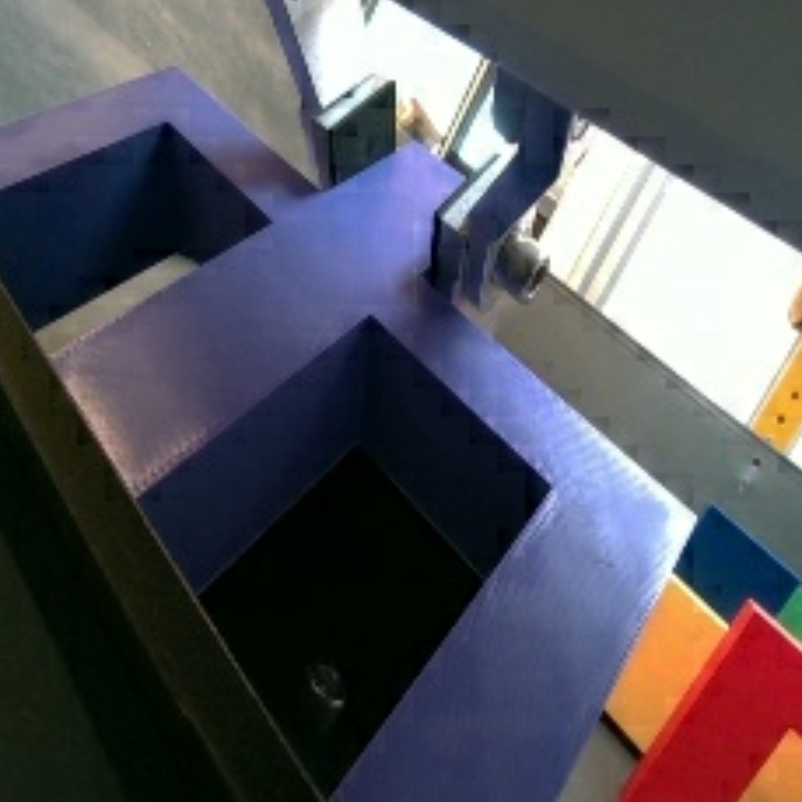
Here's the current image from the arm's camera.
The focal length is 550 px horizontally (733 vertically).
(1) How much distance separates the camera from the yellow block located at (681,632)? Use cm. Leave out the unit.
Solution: 21.5
